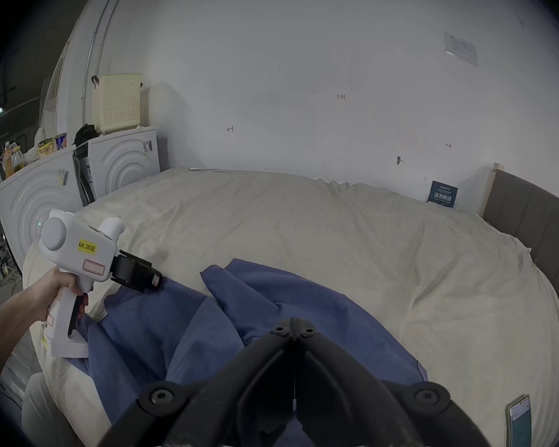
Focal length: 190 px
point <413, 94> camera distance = 26 inches
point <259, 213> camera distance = 21 inches
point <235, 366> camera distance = 2 inches
